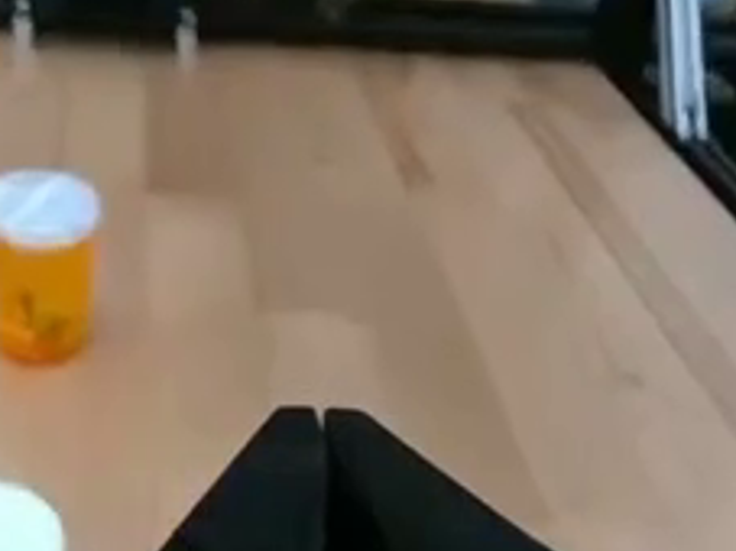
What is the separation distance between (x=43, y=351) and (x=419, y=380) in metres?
0.16

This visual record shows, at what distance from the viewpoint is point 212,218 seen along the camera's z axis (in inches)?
20.77

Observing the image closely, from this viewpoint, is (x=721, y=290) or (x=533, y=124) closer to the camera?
(x=721, y=290)

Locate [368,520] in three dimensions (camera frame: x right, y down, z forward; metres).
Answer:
(0.000, 0.019, 0.081)

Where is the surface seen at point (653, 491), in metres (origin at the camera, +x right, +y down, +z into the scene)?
(0.107, 0.082, 0.417)

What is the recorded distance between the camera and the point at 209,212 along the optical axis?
0.53 m

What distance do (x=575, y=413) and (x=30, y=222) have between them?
23.4cm

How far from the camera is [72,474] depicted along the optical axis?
1.197ft

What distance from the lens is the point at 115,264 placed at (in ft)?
1.57

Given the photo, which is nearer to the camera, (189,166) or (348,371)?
(348,371)

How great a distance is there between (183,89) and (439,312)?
25.3 cm

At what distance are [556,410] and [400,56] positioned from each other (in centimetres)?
37.5

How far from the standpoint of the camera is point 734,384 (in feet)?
1.60

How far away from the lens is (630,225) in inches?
23.50

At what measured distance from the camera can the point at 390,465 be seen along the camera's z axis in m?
0.09

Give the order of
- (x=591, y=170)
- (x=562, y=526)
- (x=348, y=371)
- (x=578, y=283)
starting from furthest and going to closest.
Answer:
(x=591, y=170)
(x=578, y=283)
(x=348, y=371)
(x=562, y=526)

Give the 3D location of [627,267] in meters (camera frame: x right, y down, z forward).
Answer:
(0.130, -0.004, 0.558)

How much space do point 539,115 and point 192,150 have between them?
0.794 feet

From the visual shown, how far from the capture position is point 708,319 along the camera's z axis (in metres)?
0.53

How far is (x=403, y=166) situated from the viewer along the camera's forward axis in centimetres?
60.8

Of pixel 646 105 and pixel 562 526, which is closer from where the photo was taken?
pixel 562 526

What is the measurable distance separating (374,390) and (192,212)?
5.96 inches

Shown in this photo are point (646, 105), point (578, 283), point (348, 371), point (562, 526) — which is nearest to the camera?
point (562, 526)
